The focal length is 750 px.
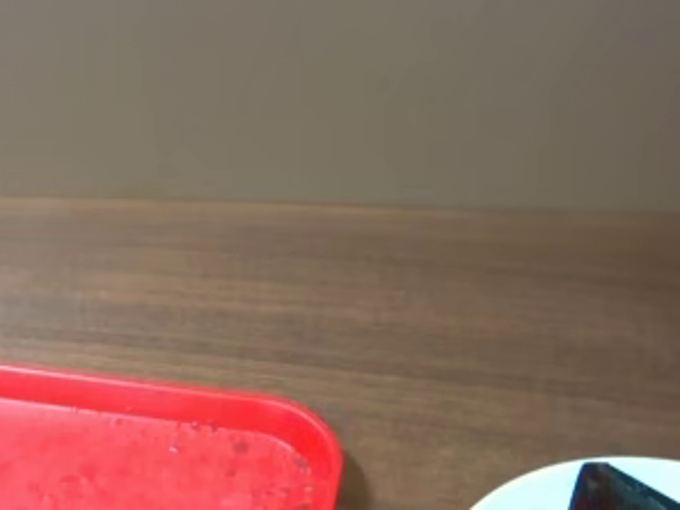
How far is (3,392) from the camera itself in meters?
0.402

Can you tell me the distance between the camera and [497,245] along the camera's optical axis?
1.874 ft

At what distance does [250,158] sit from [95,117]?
0.147 m

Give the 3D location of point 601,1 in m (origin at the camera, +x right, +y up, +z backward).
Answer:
(0.180, 0.179, -0.551)

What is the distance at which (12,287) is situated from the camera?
525 mm

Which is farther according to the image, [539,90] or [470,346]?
[539,90]

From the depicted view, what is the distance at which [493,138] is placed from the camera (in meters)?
0.606

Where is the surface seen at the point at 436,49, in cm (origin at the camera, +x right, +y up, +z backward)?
(7.1, 15.7, -57.9)

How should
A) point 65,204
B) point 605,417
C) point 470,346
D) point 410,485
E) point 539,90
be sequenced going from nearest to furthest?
point 410,485 → point 605,417 → point 470,346 → point 539,90 → point 65,204

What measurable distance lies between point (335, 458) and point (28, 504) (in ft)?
0.475

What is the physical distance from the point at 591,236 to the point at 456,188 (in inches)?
4.23

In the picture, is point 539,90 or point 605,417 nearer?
point 605,417

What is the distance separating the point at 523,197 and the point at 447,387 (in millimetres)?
251

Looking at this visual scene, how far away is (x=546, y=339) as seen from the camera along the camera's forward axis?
1.524 feet

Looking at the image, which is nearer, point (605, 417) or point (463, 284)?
point (605, 417)

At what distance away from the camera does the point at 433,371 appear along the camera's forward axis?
435 mm

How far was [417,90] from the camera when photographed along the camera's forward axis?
0.595 meters

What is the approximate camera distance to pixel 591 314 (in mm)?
488

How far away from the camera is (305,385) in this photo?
42.3 cm

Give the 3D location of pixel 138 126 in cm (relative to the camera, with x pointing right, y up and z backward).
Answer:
(-17.9, 11.4, -63.8)

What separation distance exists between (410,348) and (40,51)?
1.367ft

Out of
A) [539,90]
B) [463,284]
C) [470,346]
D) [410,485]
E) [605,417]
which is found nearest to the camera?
[410,485]

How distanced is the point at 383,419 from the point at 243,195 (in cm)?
31.2
